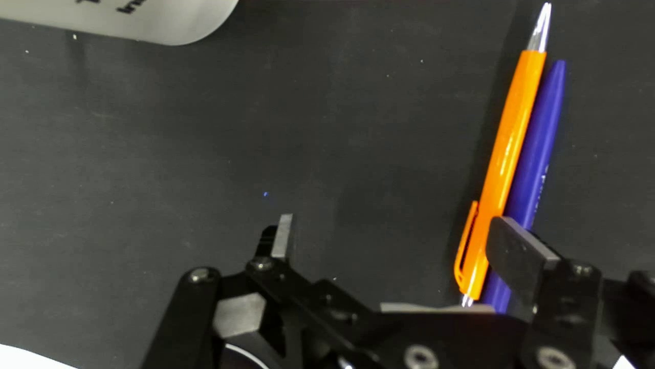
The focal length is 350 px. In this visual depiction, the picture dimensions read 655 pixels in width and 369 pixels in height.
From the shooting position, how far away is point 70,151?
200 millimetres

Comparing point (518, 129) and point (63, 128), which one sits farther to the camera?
point (63, 128)

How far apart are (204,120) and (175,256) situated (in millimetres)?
84

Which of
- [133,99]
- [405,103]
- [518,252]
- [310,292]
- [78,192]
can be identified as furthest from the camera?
[78,192]

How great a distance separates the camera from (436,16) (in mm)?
147

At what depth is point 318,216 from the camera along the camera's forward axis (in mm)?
182

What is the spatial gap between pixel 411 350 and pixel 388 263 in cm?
11.4

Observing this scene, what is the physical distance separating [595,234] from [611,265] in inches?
0.68

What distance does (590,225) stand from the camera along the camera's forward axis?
159 millimetres

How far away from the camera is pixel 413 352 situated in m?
0.070

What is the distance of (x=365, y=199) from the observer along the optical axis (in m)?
0.175

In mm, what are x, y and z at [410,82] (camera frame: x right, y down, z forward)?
(39, -45, 156)

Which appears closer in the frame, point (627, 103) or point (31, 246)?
point (627, 103)

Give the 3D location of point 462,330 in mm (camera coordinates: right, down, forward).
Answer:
(33, 35, 83)

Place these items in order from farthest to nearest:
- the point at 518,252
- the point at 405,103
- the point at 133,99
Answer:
the point at 133,99
the point at 405,103
the point at 518,252

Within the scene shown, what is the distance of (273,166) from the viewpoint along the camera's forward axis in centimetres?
18.0

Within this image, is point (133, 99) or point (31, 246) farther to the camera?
point (31, 246)

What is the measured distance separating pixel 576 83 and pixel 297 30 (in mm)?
121

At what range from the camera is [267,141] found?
0.579ft

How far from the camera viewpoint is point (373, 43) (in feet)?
0.508

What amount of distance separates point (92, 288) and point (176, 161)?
111mm

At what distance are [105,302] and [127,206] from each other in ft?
0.237

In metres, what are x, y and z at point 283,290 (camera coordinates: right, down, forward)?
(-0.011, 0.030, 0.099)
